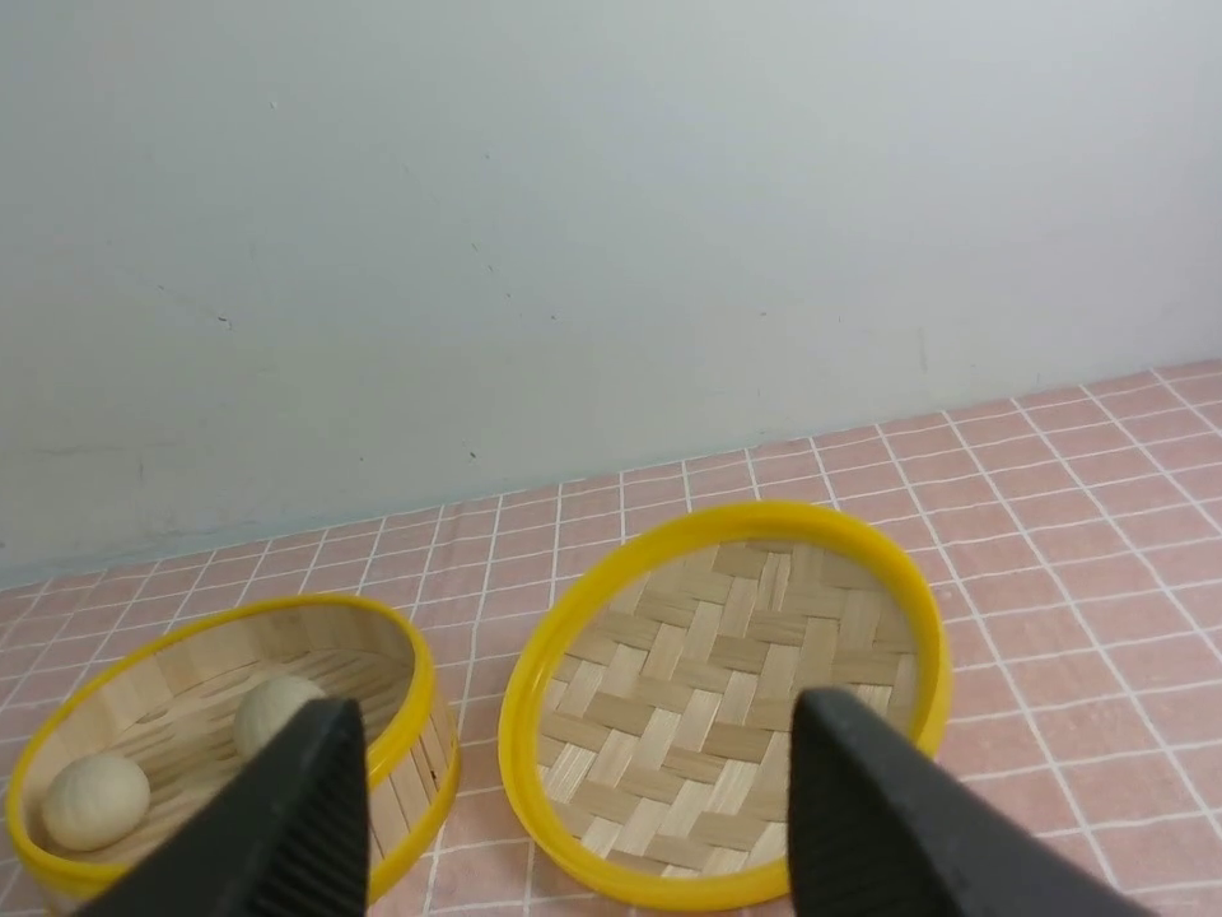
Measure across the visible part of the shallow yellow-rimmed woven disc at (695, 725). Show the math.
Actual span ~ 22.2 cm
Edge pixels: (555, 860), (887, 540)
Span in the image = sqrt((887 - 555)**2 + (860 - 540)**2) = 461 px
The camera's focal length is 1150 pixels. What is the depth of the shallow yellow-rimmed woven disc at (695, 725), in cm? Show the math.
Depth = focal length * actual span / span in the image = 1150 * 22.2 / 461 = 55.4 cm
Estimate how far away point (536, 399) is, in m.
0.87
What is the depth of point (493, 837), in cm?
56.8
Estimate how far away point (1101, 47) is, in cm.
72.3
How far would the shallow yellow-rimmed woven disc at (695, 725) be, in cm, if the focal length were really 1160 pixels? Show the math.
Depth = focal length * actual span / span in the image = 1160 * 22.2 / 461 = 55.9 cm
